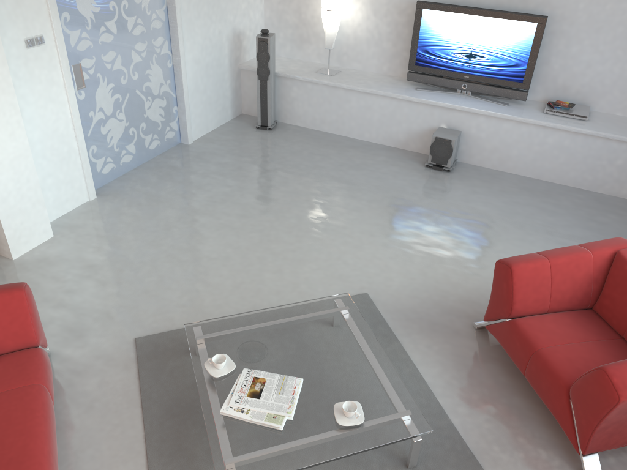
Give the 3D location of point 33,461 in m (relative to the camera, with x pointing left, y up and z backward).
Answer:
(1.26, -1.02, -2.43)

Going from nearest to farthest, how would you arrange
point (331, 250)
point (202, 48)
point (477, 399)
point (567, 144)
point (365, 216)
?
point (477, 399) < point (331, 250) < point (365, 216) < point (567, 144) < point (202, 48)

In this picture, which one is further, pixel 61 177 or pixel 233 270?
pixel 61 177

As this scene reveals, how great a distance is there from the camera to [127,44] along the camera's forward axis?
5.18 m

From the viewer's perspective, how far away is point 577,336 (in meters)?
3.26

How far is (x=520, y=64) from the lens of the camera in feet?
18.9

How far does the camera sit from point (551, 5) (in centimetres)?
558

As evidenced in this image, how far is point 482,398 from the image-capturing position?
10.9 ft

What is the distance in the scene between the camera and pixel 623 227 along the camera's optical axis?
510cm

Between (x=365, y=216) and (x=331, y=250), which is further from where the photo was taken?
(x=365, y=216)

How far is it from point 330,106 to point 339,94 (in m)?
0.20

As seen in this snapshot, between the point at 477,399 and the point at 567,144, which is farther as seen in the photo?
the point at 567,144

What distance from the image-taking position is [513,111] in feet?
19.0

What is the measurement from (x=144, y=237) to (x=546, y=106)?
4.33 m

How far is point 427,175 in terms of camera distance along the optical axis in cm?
588

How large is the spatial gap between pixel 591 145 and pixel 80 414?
5156mm

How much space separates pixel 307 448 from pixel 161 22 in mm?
4560

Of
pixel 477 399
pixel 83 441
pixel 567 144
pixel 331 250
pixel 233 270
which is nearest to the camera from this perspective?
pixel 83 441

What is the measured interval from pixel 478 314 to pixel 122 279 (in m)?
2.69

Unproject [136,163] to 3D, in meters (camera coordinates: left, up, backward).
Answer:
(1.88, 0.76, -5.75)

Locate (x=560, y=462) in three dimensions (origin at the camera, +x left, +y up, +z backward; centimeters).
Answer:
(-135, -125, -297)

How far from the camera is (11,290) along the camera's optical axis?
2.97m

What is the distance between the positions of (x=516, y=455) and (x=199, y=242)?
2896 millimetres
